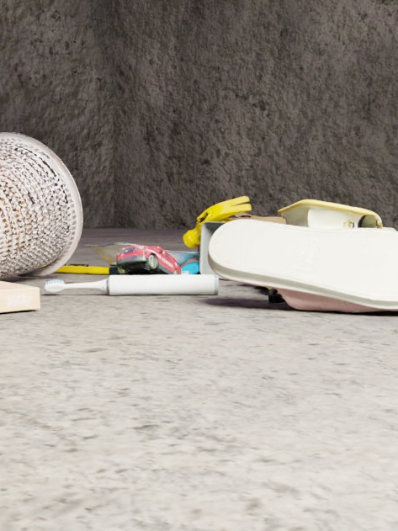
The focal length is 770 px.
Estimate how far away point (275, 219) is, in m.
1.573
